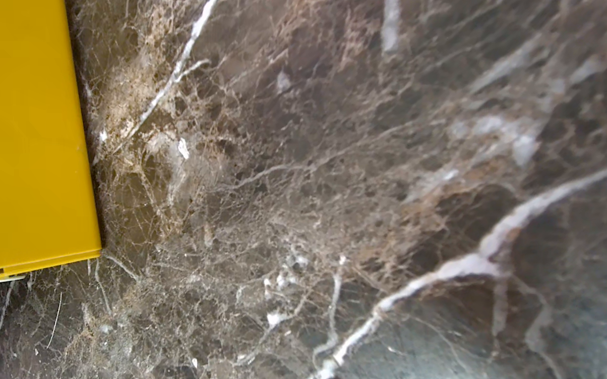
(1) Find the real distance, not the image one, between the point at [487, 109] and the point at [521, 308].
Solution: 0.064 m
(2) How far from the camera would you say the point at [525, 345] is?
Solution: 0.123 m
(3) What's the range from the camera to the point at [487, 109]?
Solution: 0.128 m
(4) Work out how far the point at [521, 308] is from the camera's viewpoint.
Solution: 0.123 m
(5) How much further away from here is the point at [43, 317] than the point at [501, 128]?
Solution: 0.137 m
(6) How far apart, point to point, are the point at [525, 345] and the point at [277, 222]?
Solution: 0.101 m
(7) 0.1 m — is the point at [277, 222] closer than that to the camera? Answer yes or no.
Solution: No
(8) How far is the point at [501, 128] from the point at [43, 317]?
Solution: 0.358 m
